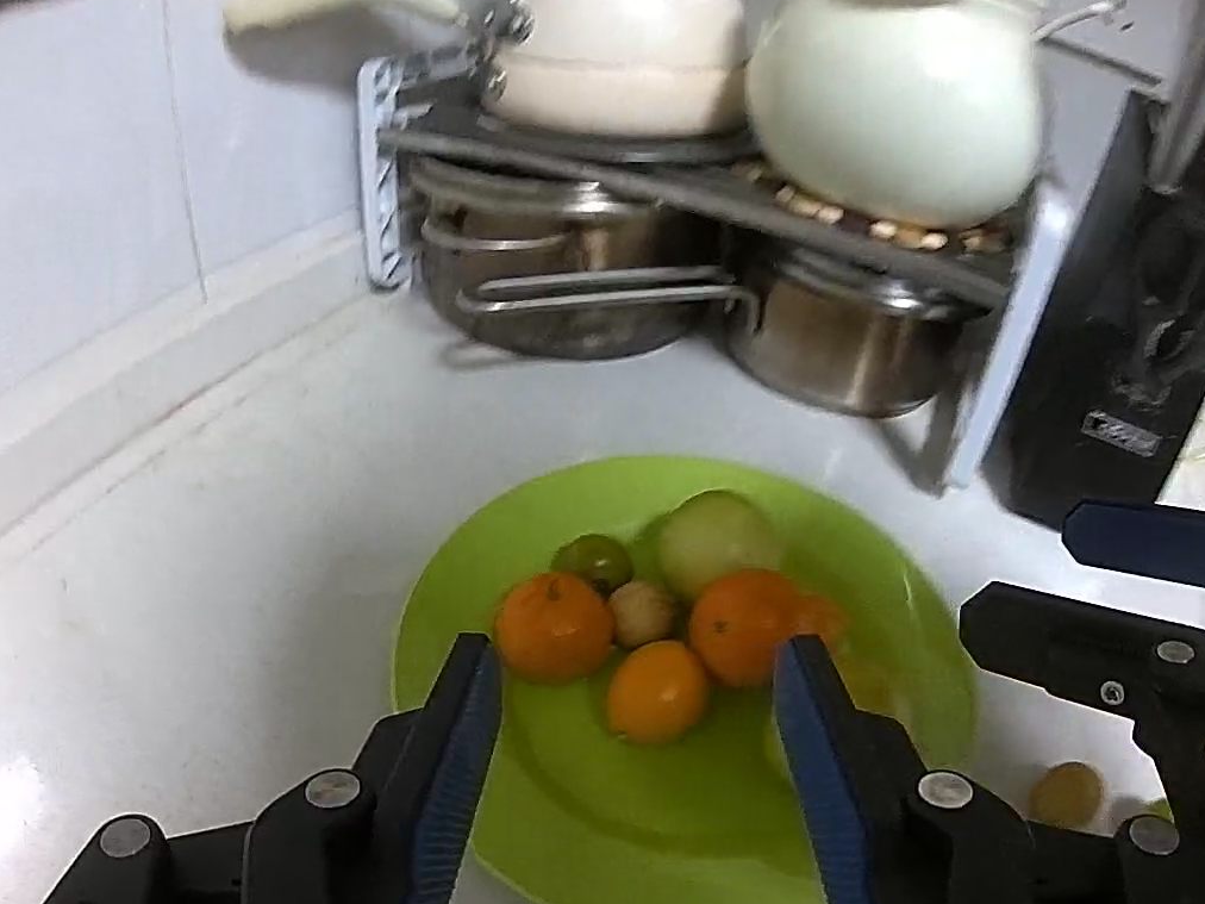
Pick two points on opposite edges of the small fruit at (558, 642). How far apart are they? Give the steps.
Physical span ≈ 3.8 cm
Endpoints: (528, 581), (577, 678)
Span in the image = sqrt((577 - 528)^2 + (678 - 581)^2) = 109 px
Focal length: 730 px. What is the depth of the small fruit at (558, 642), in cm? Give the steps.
Depth = focal length * physical span / span in the image = 730 * 3.8 / 109 = 25.4 cm
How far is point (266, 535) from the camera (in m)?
0.309
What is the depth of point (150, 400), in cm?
35.1
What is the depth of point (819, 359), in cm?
40.5
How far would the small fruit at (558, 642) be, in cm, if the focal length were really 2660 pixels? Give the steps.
Depth = focal length * physical span / span in the image = 2660 * 3.8 / 109 = 92.7 cm
